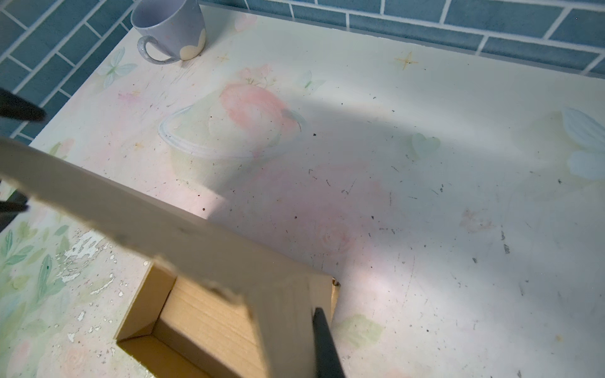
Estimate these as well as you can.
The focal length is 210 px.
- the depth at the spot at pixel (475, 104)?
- ~278 millimetres
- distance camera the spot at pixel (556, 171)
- ~234 millimetres
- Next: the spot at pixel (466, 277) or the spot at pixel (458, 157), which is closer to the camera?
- The spot at pixel (466, 277)
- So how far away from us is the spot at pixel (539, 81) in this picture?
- ~270 millimetres
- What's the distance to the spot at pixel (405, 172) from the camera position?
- ~268 millimetres
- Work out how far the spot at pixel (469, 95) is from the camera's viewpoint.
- ~284 millimetres
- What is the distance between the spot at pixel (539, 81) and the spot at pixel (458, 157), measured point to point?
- ~143 millimetres
